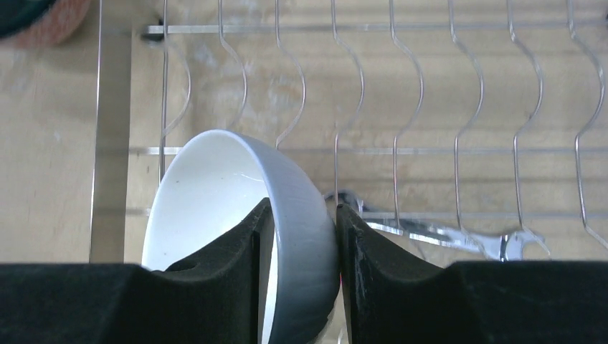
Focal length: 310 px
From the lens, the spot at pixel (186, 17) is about 259mm away.
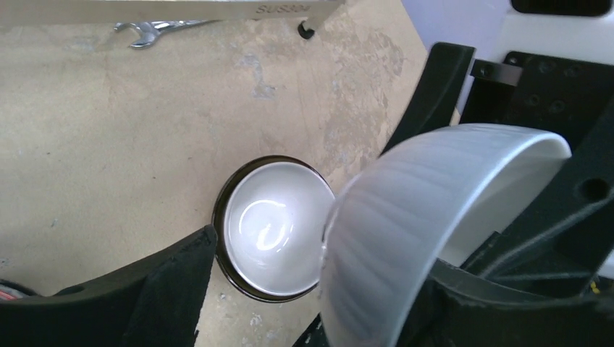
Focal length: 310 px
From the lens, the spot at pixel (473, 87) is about 179mm away.
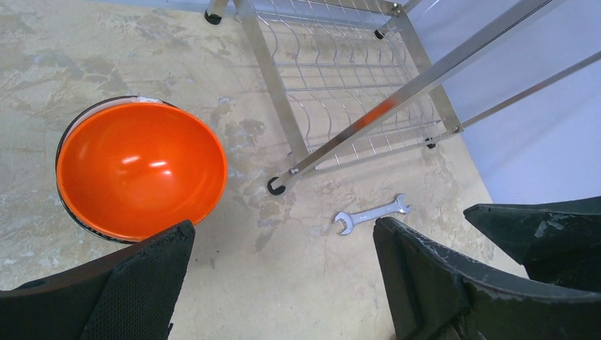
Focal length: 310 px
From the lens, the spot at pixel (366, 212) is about 464mm away.
